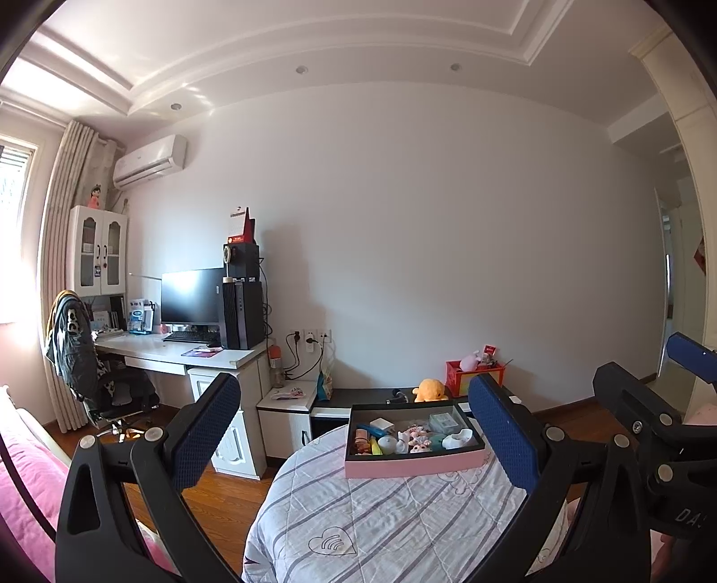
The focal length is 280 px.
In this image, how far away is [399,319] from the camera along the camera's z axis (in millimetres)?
1676

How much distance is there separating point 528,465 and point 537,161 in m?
2.300

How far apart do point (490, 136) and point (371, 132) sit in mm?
882

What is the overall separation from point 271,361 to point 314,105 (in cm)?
180.5

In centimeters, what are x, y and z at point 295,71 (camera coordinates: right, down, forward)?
(-39.2, -156.5, 143.1)

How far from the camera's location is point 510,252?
5.310 feet

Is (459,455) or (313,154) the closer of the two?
(459,455)

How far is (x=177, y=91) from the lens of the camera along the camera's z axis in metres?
1.333

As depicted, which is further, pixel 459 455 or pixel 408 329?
pixel 408 329

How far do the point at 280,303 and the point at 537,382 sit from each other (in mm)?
1913

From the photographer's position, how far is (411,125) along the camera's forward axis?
163.1cm

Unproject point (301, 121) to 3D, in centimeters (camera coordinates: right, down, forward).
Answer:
(-36.0, -124.2, 167.9)

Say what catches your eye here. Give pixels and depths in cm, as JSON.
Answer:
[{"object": "round quilted table", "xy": [381, 529], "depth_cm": 31.0}, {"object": "pink box", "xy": [415, 462], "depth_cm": 44.7}, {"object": "orange plush", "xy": [430, 390], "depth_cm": 138.0}]

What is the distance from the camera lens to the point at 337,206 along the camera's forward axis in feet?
5.521

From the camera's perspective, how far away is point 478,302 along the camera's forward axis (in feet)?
5.385

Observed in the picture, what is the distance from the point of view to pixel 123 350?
124.8cm

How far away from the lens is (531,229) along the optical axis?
1.603 metres

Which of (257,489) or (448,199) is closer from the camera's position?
(257,489)
